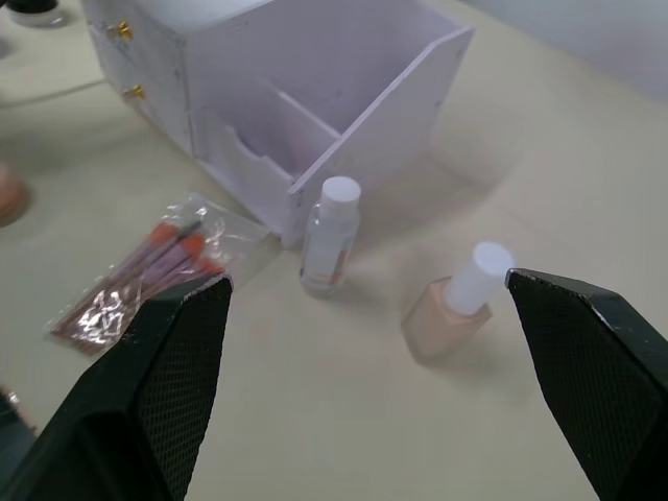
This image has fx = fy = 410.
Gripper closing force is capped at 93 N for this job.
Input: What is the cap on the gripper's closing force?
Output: The closing force is capped at 93 N.
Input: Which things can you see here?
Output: There are two white-capped bottles, a clear packet with slim items inside, a white organizer with gold knobs and two black gripper fingers.
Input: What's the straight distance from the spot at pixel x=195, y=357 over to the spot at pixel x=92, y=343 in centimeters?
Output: 22.9
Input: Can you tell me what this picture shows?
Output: A gripper's two dark fingers reach over a pale tabletop holding two white-capped bottles, a clear plastic packet of slim items and a white box-like organizer with small gold knobs.
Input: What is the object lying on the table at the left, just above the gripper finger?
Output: A clear plastic packet of brushes
